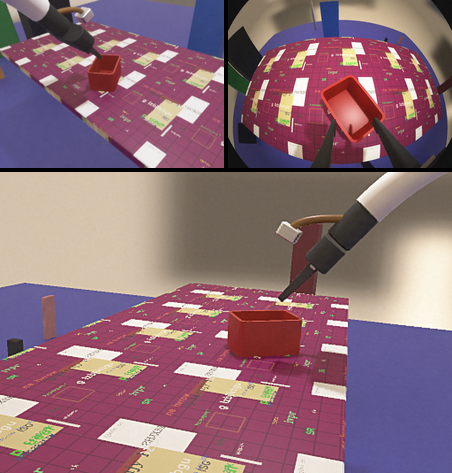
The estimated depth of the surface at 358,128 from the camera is 179 mm.
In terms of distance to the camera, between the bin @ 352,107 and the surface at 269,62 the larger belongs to the surface at 269,62.
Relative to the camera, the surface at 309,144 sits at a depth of 156 mm.
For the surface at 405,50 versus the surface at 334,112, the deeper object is the surface at 405,50.
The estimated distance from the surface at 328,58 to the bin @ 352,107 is 210 mm.
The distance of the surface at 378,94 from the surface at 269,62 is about 577 mm.
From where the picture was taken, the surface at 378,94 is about 227 mm away.
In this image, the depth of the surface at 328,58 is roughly 300 mm.
